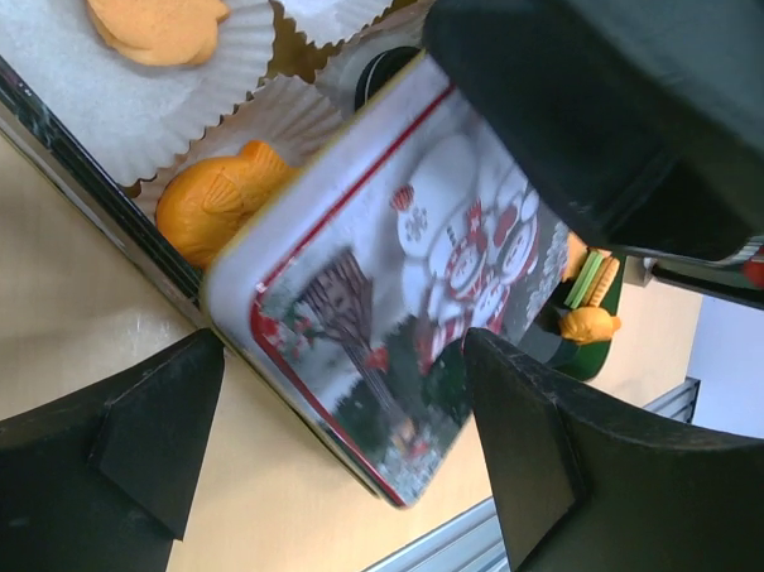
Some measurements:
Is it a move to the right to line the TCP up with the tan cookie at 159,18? no
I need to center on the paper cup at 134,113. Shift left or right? left
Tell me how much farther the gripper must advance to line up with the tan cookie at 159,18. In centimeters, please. 6.1 centimetres
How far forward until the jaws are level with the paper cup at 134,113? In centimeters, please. 5.2 centimetres
